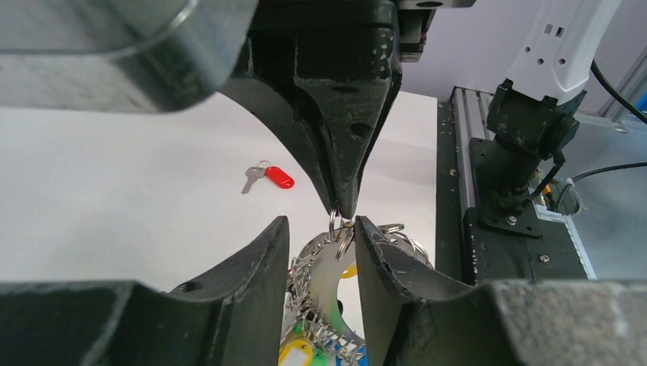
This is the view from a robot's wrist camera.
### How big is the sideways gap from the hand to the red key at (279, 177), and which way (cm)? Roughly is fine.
6 cm left, roughly.

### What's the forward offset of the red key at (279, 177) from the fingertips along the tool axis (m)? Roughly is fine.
0.20 m in the pointing direction.

